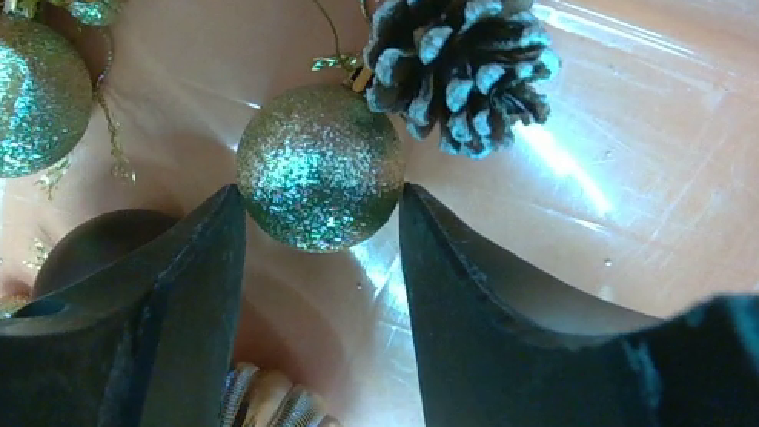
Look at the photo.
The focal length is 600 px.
Input: If this photo were turned upside down, which would then appear lower in it: the pine cone or the gold glitter ball?
Output: The pine cone
Input: Looking at the front of a transparency of this image, is the pine cone on the left or right of the gold glitter ball?
Output: Right
Input: Scanning this photo from bottom to top, which of the pine cone or the gold glitter ball do you reach last?
Output: The pine cone
Input: If the image is cropped to the columns between its right edge and the gold glitter ball's center, is the pine cone's center inside the crop?
Output: Yes
